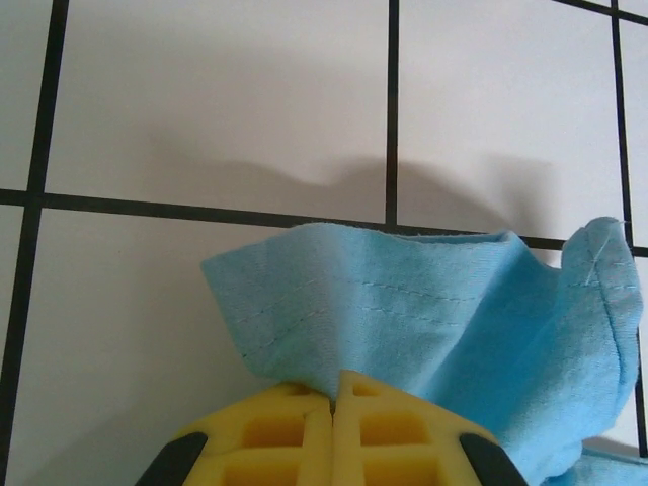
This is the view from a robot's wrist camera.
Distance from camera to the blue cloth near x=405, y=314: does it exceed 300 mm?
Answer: No
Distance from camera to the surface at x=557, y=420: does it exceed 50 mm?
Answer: Yes
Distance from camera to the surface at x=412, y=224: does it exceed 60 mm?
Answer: Yes
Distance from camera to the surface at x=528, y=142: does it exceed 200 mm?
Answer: No
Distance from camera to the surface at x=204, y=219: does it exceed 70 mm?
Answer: Yes
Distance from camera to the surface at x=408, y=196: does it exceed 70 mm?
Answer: Yes
